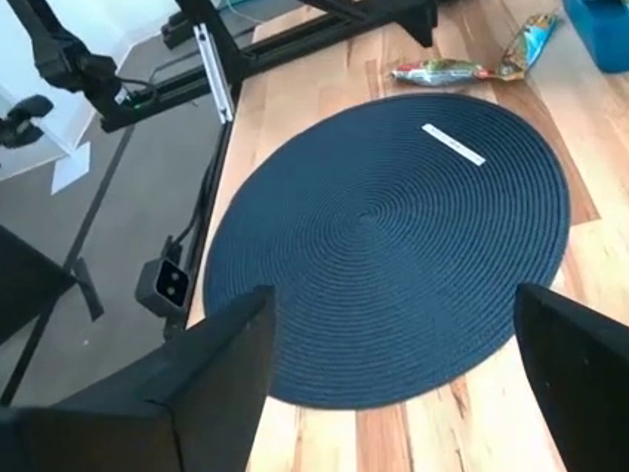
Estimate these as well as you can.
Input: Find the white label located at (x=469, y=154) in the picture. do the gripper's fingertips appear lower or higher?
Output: Lower
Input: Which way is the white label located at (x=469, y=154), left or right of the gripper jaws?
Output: right
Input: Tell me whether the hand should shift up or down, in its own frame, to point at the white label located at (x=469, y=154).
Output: Down
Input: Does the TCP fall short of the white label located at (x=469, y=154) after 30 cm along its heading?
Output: Yep
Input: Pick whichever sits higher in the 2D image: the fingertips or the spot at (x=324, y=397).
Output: The fingertips
